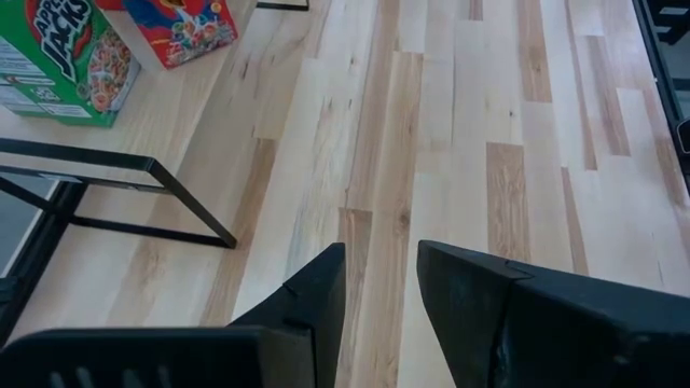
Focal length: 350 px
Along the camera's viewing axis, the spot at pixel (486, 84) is 19.1 in out.
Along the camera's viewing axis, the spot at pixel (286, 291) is 2.8 in out.
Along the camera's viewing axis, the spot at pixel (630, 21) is 21.2 in out.
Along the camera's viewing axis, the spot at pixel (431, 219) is 15.8 in out.
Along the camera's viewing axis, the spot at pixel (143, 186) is 9.9 in out.
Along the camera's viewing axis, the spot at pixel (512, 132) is 17.7 in out.
